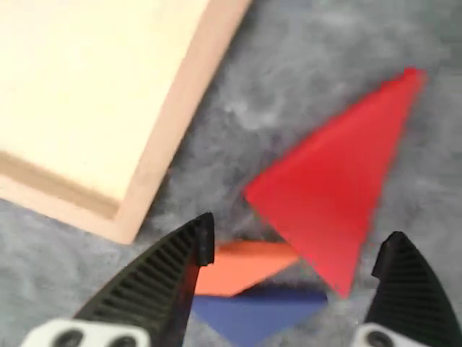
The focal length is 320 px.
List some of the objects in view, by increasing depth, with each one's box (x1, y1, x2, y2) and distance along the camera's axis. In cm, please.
wooden tray: [0, 0, 250, 244]; 10.8 cm
red triangle block: [245, 69, 426, 297]; 11.5 cm
orange block: [195, 241, 299, 296]; 13.1 cm
blue triangle block: [192, 288, 327, 347]; 14.4 cm

